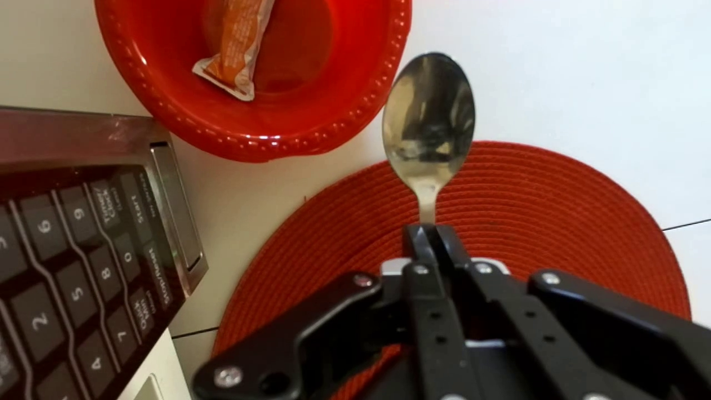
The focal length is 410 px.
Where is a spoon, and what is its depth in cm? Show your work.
Position in the image: (429, 116)
Edges: (404, 183), (454, 60)
Size in the image = √((454 − 404)² + (183 − 60)²) = 133 px
True size ≈ 5.2 cm
Distance = focal length × true size / size in the image = 410 × 5.2 / 133 = 16.0 cm
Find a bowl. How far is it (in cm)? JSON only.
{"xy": [344, 71], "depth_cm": 23.5}
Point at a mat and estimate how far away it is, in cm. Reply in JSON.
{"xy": [556, 222], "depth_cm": 28.6}
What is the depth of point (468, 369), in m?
0.077
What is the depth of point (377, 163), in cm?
26.3
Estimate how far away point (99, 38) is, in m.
0.233
